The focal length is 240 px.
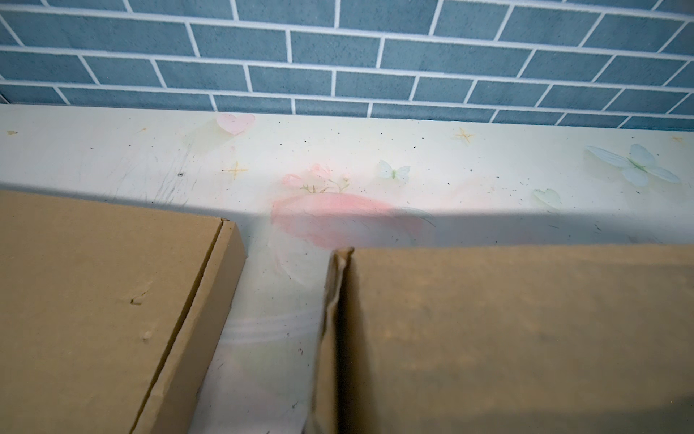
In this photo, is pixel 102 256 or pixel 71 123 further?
pixel 71 123

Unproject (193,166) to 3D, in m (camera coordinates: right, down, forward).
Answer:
(-0.174, -0.080, 0.294)

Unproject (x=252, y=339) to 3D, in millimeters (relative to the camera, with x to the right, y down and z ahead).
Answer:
(-67, 76, 195)

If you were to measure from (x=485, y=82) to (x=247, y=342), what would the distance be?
46.5cm

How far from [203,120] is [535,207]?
451mm

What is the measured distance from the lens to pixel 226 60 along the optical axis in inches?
13.44

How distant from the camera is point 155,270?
165 millimetres

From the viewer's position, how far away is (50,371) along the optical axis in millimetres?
130

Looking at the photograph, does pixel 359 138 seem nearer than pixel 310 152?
No

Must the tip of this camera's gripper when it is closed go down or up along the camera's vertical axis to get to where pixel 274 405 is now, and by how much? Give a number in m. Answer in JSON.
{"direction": "down", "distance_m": 0.060}

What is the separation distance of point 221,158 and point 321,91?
0.185 meters

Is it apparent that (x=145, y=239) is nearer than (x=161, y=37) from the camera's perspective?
Yes

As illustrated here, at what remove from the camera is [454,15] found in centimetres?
31.1

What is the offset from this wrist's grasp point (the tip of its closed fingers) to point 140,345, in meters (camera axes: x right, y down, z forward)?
(-0.113, 0.007, 0.046)

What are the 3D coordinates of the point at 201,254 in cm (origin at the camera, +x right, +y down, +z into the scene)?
(-9.7, 1.1, 17.3)

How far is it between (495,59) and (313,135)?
285 mm

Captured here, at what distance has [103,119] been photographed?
1.080ft

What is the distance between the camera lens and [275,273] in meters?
0.226

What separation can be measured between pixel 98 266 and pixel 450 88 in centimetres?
46.8

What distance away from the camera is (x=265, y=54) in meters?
0.338

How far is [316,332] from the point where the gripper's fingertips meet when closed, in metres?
0.111

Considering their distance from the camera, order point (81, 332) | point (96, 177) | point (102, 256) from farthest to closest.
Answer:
point (96, 177)
point (102, 256)
point (81, 332)

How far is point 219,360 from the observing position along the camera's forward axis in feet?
0.607

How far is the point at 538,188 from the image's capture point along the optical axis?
31.7 cm

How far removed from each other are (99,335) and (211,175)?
0.624 feet

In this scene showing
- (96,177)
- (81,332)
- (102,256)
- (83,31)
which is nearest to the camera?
(81,332)

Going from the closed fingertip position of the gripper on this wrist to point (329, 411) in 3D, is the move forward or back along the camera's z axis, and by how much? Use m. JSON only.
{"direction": "back", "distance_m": 0.024}
